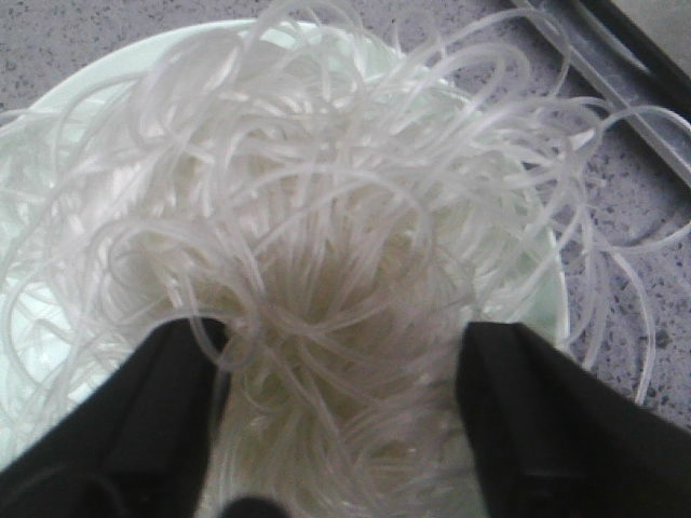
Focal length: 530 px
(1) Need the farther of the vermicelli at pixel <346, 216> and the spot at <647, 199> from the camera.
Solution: The spot at <647, 199>
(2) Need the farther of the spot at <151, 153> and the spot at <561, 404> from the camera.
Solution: The spot at <151, 153>
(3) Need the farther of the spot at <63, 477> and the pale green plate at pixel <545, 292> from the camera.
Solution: The pale green plate at pixel <545, 292>
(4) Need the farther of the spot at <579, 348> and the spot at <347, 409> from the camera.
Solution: The spot at <579, 348>
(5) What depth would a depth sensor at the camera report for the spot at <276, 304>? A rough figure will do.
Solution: 12 centimetres
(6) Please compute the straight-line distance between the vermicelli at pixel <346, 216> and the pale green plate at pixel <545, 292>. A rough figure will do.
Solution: 6 centimetres
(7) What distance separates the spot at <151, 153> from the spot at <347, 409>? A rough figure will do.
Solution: 8 centimetres
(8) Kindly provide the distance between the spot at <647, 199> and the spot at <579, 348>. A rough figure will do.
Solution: 5 centimetres
